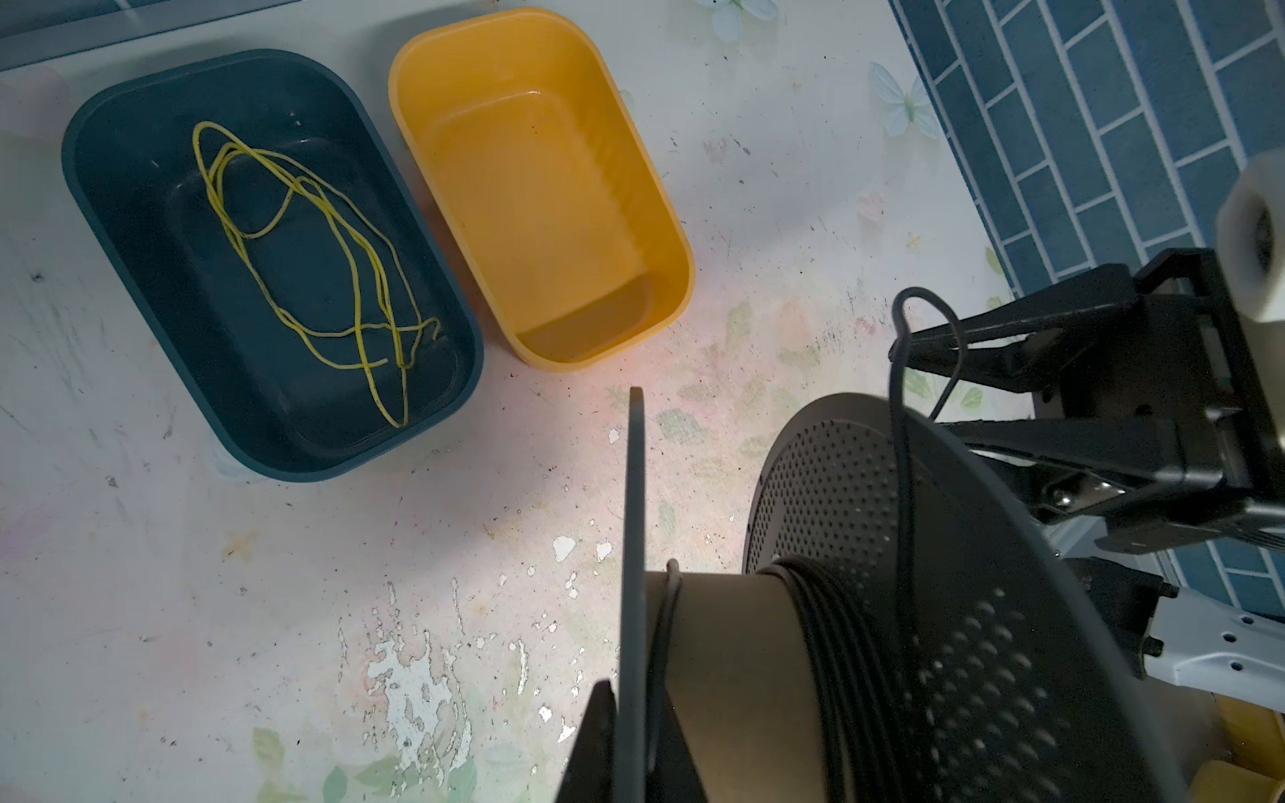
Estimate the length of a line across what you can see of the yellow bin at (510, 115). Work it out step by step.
Actual span ≈ 16.8 cm
Edges: (449, 226), (639, 136)
Apparent span = √((639 - 449)² + (226 - 136)²) = 210 px
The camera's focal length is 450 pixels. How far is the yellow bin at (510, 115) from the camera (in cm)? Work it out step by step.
Depth = focal length × actual span / apparent span = 450 × 16.8 / 210 = 36.0 cm
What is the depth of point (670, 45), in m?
0.444
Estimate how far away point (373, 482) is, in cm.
34.7
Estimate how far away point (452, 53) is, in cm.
33.1
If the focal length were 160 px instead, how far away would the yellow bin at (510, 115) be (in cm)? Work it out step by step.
Depth = focal length × actual span / apparent span = 160 × 16.8 / 210 = 12.8 cm
